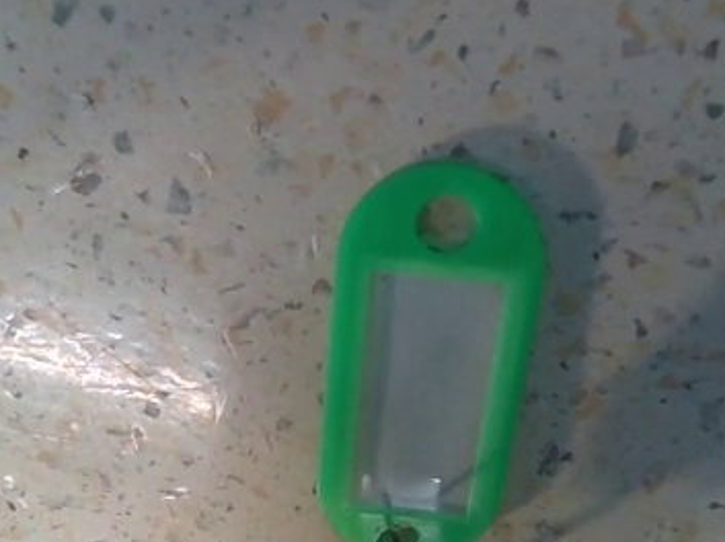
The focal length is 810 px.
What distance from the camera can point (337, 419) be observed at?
0.298ft

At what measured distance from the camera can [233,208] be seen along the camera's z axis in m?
0.085

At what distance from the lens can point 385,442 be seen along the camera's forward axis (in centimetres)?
9.2

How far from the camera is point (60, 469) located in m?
0.097

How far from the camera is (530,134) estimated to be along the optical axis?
0.081 metres

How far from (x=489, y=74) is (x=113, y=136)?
0.125 ft

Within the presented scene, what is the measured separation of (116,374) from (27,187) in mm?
23

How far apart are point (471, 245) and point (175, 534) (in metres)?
0.052

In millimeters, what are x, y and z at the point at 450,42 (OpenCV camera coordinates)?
(8, -22, 79)

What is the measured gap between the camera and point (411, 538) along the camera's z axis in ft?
0.310

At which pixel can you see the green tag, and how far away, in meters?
(428, 366), 0.089 meters

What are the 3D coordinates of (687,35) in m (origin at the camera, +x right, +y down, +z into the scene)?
(0.031, -0.022, 0.078)

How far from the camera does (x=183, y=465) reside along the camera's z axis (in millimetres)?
96

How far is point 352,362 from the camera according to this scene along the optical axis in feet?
0.291

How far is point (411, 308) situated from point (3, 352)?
47mm
